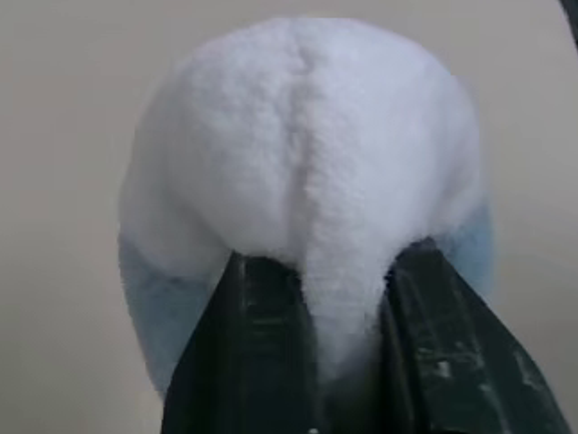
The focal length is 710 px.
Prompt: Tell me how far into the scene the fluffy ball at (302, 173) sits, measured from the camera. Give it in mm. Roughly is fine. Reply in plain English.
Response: About 75 millimetres.

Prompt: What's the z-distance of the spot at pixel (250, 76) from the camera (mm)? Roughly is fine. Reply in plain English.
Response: It's roughly 82 millimetres from the lens.

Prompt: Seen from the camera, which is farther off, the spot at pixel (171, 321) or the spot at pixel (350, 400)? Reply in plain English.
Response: The spot at pixel (171, 321) is deeper.

